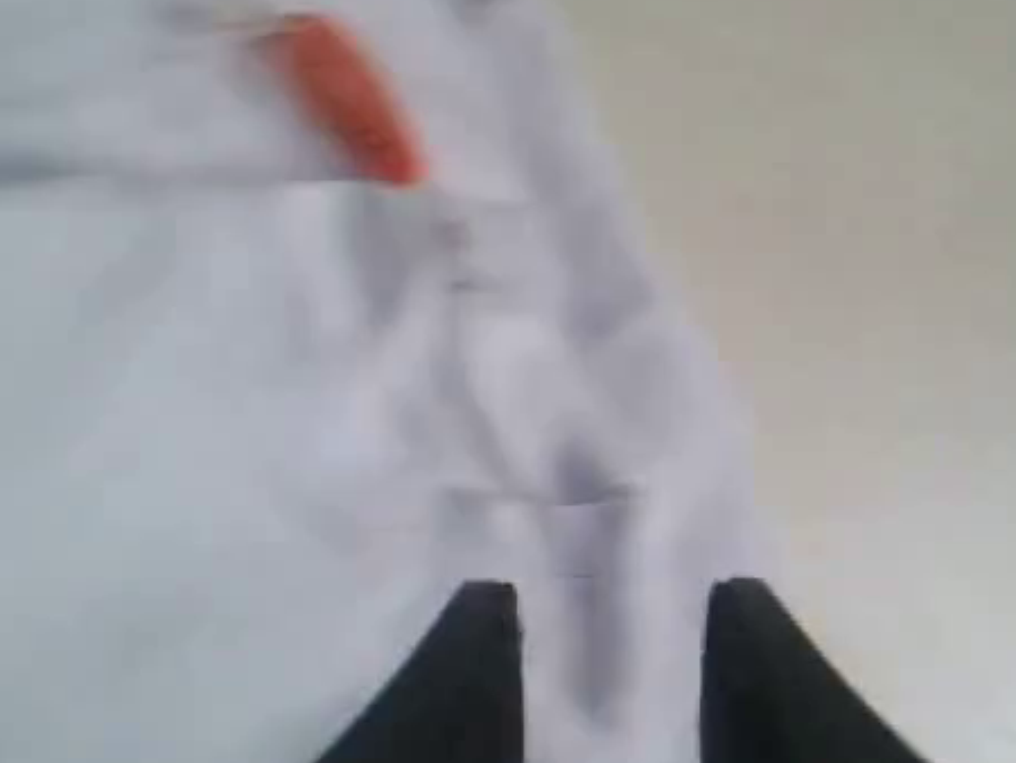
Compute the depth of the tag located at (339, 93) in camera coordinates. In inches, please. 11
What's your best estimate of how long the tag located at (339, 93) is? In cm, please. 5
